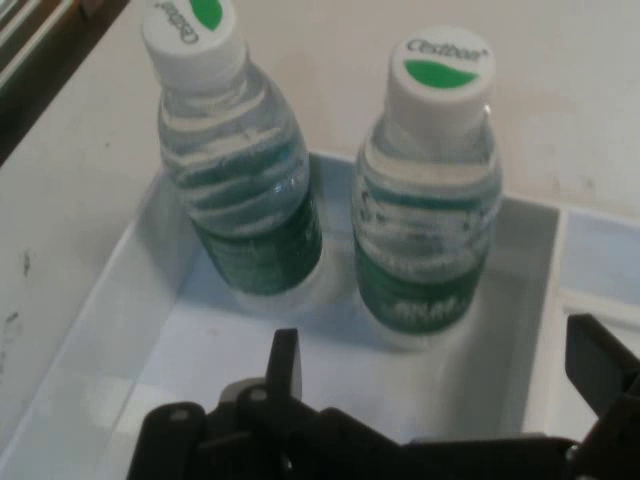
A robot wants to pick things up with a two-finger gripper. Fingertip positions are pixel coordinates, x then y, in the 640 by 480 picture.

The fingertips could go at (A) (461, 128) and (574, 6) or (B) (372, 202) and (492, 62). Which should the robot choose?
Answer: B

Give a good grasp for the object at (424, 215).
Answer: [[343, 140], [521, 157]]

